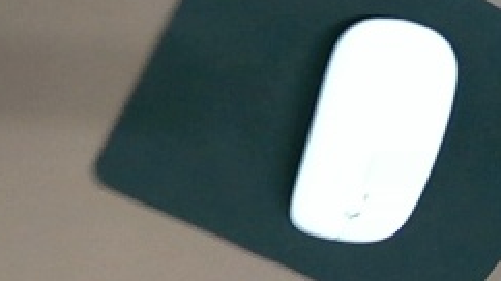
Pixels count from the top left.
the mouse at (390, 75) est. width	0.061 meters
